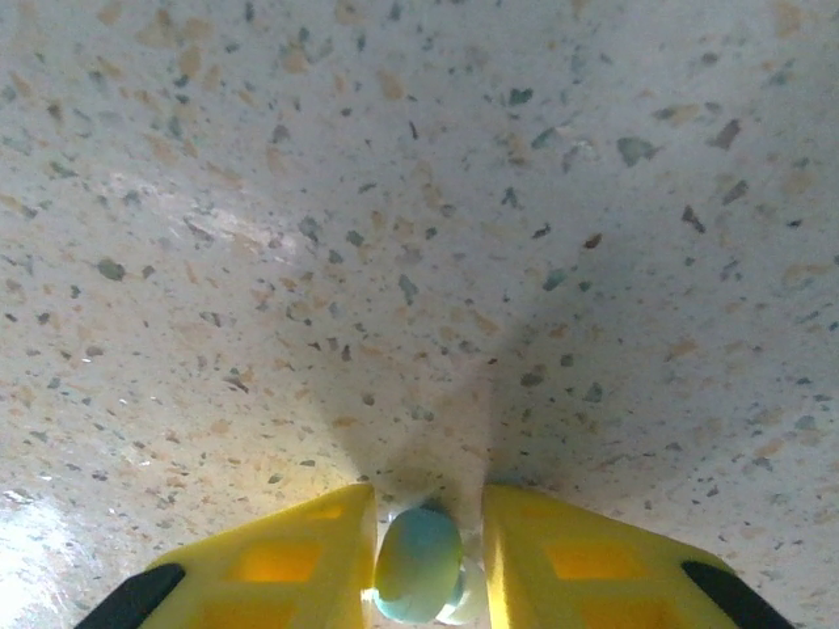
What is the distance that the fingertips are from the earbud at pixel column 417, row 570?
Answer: 0.5 inches
